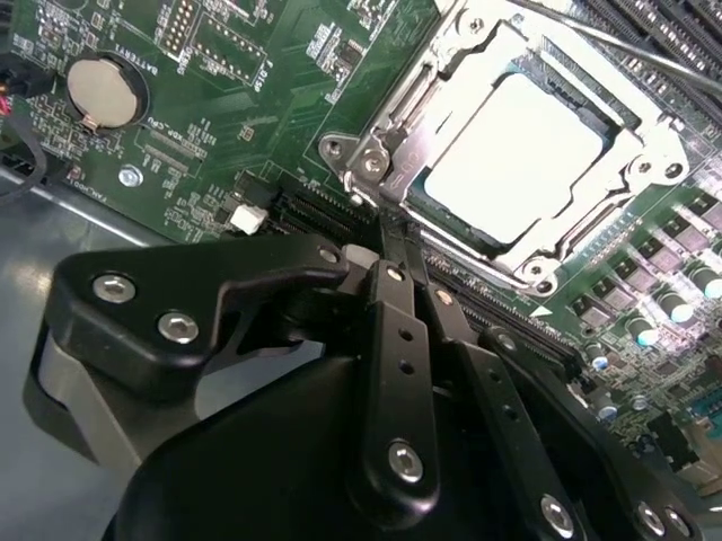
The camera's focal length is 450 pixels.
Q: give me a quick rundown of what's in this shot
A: A black mechanical hand with jointed fingers reaches in from the bottom over a green circuit board. The board is packed with small components and black slots, and has a metal-framed processor socket at the upper right. A smooth grey surface shows at the left.
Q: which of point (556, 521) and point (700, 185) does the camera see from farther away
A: point (700, 185)
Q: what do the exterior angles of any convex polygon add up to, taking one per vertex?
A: They always add up to 360 degrees.
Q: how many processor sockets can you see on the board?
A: Just one
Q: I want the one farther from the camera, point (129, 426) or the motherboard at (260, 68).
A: motherboard at (260, 68)
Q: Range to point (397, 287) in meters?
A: 0.114
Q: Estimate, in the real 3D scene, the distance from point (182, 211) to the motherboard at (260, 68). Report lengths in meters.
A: 0.057
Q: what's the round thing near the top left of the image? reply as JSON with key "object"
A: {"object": "coin cell battery"}
